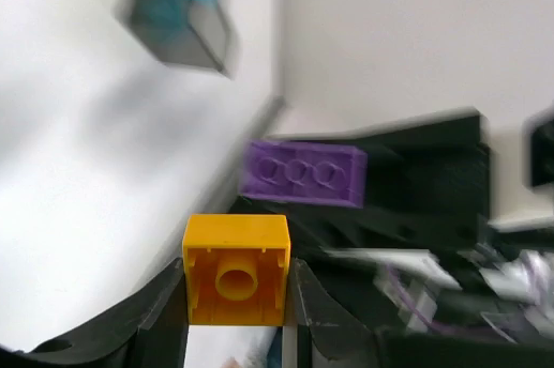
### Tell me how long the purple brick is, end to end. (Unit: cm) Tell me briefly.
It's 6.9 cm long.

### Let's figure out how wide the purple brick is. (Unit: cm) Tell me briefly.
Just about 3.3 cm.

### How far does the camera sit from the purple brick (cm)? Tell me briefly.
The camera is 23.7 cm from the purple brick.

